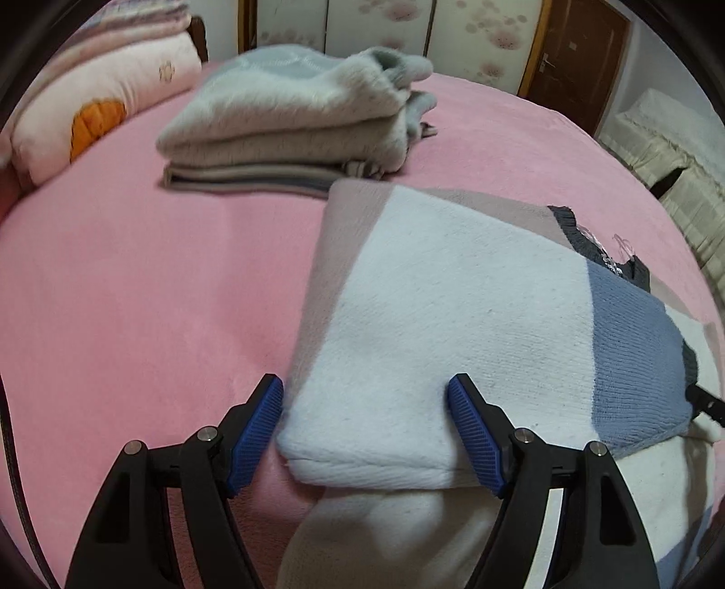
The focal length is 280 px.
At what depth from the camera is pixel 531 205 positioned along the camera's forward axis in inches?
7.68

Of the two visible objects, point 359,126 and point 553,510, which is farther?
point 359,126

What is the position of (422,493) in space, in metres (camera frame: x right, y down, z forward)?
(0.023, 0.069, 0.085)

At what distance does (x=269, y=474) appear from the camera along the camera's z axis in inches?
3.58

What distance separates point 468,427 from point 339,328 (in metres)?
0.062

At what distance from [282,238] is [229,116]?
120 mm

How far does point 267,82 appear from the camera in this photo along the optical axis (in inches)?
6.58

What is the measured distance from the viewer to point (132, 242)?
15.8 centimetres

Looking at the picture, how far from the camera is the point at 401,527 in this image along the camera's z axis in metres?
0.077

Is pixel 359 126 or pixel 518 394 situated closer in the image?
pixel 518 394

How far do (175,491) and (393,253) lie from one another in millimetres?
153

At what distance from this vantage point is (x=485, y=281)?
132 millimetres

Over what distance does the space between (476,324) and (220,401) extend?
0.119 metres

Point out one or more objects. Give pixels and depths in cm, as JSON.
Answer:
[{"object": "colour-block knit sweater", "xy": [453, 317], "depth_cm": 12.0}, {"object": "pink bed", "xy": [136, 295], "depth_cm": 13.1}]

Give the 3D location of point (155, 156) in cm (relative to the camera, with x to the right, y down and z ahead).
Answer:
(-26.4, -19.2, 24.6)

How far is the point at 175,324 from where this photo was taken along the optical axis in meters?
0.125

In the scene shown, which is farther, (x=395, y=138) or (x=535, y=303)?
(x=395, y=138)

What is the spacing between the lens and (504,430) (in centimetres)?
7.2
